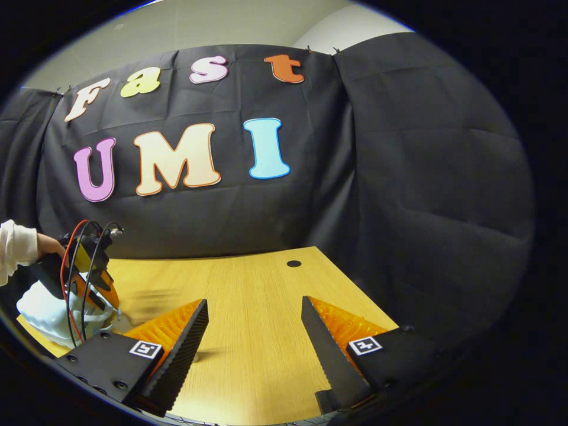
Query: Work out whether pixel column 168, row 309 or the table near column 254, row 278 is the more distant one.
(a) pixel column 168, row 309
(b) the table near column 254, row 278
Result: b
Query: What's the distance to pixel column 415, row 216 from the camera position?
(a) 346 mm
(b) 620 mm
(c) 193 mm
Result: b
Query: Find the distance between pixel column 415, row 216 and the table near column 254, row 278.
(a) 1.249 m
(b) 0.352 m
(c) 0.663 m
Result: c
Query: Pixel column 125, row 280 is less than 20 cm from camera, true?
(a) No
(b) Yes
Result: a
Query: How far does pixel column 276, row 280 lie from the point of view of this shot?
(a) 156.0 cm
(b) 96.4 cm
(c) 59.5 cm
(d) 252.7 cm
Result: c
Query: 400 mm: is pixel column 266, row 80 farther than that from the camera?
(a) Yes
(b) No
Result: a
